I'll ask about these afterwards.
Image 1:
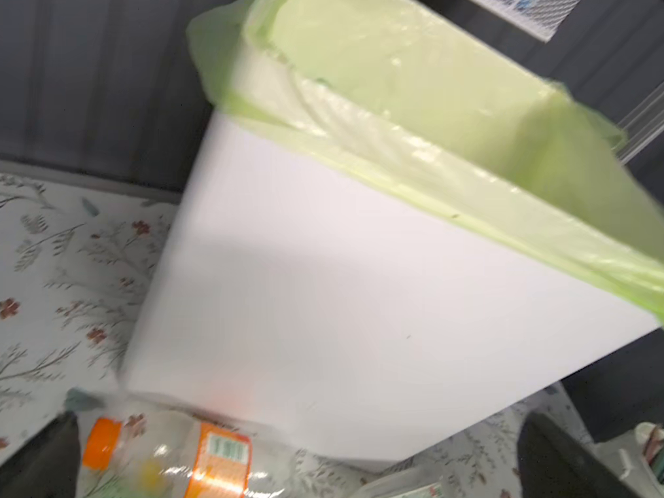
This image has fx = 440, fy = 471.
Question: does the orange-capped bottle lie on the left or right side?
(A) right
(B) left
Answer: B

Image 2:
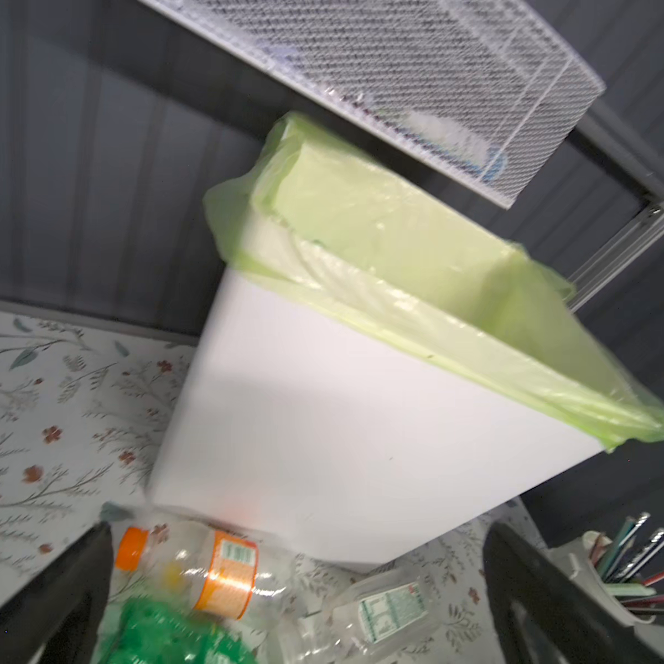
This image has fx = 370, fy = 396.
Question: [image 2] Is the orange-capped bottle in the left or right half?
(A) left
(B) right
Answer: A

